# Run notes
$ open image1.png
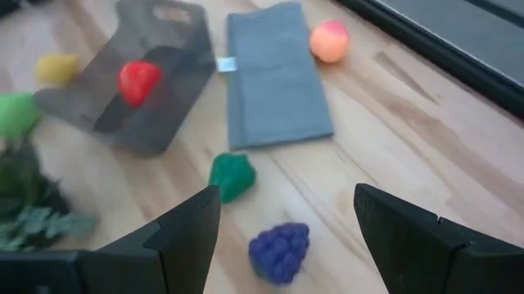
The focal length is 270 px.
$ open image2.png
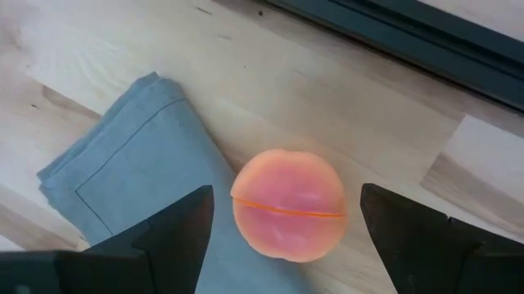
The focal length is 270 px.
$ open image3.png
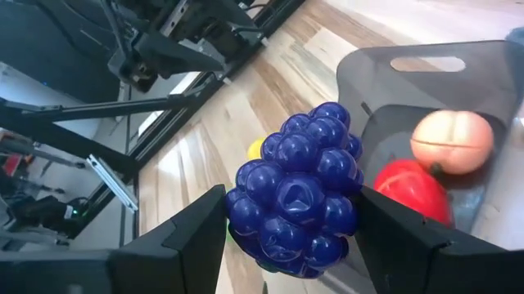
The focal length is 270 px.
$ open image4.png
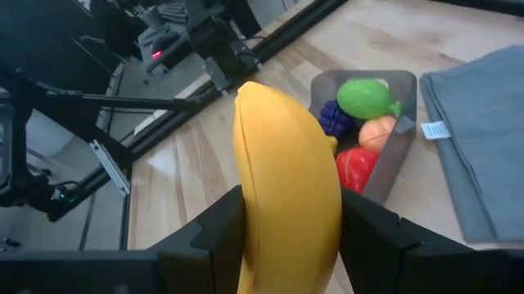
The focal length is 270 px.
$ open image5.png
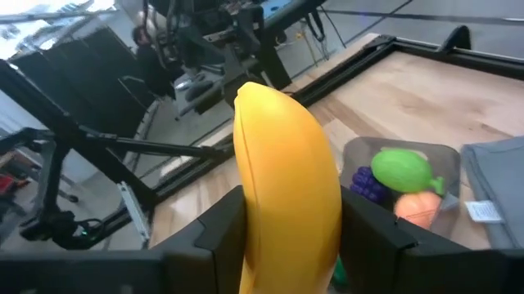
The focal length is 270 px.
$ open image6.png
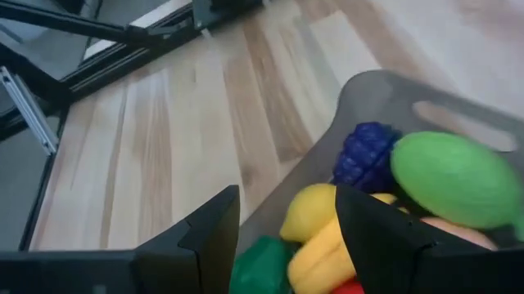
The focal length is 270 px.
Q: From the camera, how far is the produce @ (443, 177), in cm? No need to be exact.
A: I'd estimate 14 centimetres.
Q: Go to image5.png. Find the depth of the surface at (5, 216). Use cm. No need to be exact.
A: About 334 centimetres from the camera.
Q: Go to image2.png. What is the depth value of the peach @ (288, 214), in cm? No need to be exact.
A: The depth is 11 centimetres.
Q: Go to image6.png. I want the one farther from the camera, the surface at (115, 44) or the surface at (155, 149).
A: The more distant is the surface at (115, 44).
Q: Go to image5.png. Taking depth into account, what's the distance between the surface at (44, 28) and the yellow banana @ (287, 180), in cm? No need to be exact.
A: Looks like 516 centimetres.
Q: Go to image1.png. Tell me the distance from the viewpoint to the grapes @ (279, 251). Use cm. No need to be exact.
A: Approximately 23 centimetres.
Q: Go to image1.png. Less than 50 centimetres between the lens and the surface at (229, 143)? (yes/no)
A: yes
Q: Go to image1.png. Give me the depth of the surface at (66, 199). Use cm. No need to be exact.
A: It's about 32 centimetres away.
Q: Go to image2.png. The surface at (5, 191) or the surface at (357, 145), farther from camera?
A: The more distant is the surface at (5, 191).
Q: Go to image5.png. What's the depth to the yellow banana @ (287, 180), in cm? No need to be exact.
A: Estimated at 8 centimetres.
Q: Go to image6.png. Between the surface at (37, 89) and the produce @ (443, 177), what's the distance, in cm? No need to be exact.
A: It's about 59 centimetres.
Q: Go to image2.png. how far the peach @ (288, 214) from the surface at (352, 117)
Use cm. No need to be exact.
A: Approximately 6 centimetres.
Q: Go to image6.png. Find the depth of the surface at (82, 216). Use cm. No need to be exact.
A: It's roughly 34 centimetres from the lens.
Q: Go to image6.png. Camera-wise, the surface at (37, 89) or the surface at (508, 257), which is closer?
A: The surface at (508, 257) is closest.
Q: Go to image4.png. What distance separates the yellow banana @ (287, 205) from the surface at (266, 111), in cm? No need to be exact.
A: ~3 centimetres
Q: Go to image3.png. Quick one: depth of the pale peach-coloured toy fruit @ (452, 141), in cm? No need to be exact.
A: 19 centimetres, roughly.
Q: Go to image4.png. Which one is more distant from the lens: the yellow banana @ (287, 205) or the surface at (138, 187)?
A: It would be the surface at (138, 187).
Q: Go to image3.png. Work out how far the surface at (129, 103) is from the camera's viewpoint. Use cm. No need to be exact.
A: About 52 centimetres.
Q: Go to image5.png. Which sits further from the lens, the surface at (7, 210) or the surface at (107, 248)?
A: Farther: the surface at (7, 210)
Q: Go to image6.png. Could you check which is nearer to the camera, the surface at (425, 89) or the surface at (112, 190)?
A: the surface at (425, 89)
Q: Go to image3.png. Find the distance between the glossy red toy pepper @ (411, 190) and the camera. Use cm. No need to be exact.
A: Roughly 19 centimetres.
